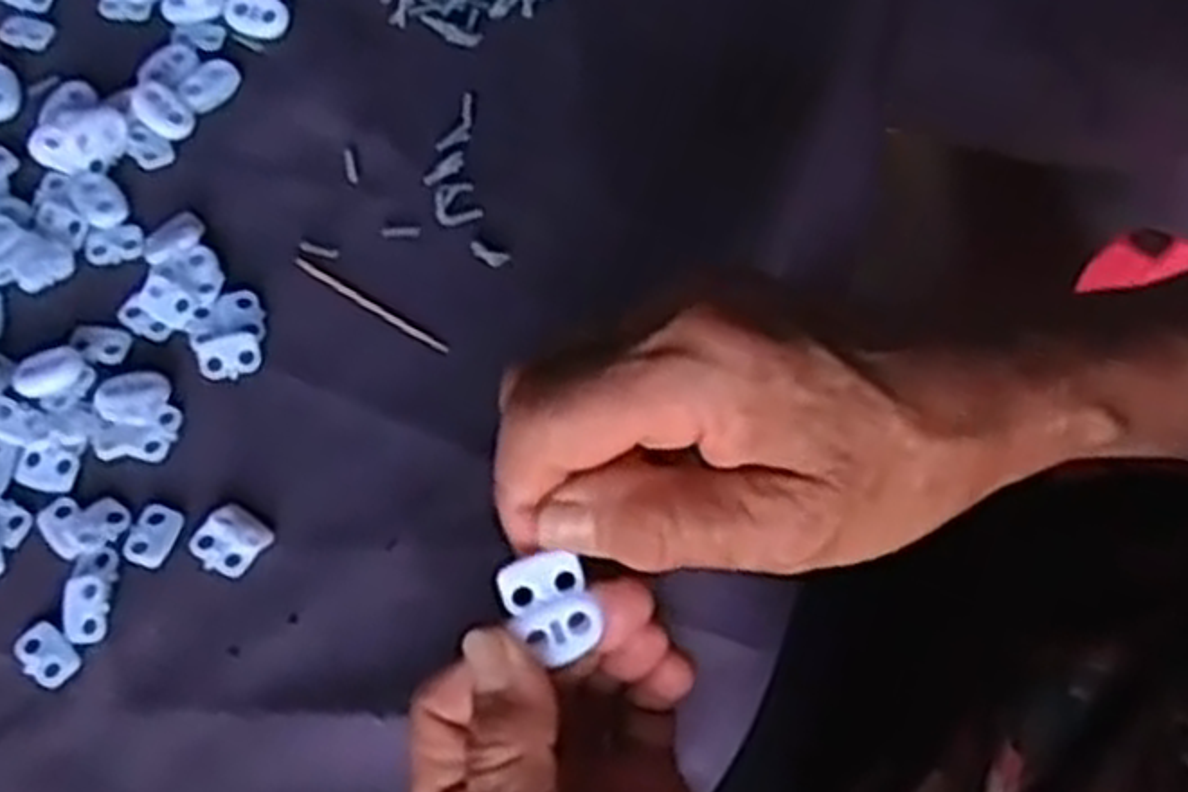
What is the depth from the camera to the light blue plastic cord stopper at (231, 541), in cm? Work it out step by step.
Edge pixels: (254, 514), (203, 568)
True size parallel to the image plane ≈ 2.1 cm
Apparent size = √((254 - 203)² + (568 - 514)²) = 74 px
Focal length ≈ 1360 px
Distance from the camera = focal length · true size / apparent size = 1360 · 2.1 / 74 = 38.6 cm
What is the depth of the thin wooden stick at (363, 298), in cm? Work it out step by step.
Edge pixels: (294, 259), (449, 352)
True size parallel to the image plane ≈ 5.7 cm
Apparent size = √((449 - 294)² + (352 - 259)²) = 181 px
Distance from the camera = focal length · true size / apparent size = 1360 · 5.7 / 181 = 42.8 cm
